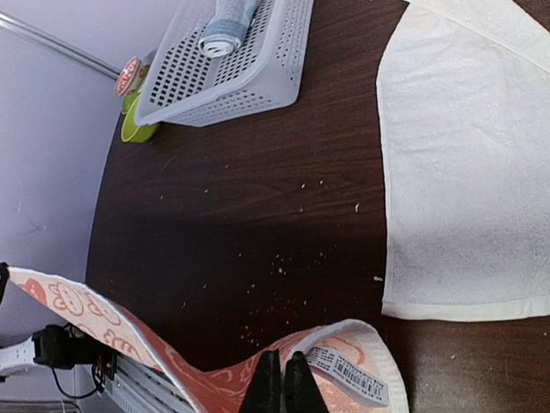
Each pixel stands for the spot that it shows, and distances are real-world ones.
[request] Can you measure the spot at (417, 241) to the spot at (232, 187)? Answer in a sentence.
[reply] The distance from the spot at (417, 241) to the spot at (232, 187) is 23.6 cm.
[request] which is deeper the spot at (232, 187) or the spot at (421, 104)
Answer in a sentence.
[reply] Between the spot at (232, 187) and the spot at (421, 104), the object deeper in the scene is the spot at (232, 187).
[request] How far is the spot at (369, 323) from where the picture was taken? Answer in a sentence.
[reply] The camera sees the spot at (369, 323) at a depth of 23.4 cm.
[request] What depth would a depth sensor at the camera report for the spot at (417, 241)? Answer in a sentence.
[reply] The spot at (417, 241) has a depth from the camera of 22.4 cm.
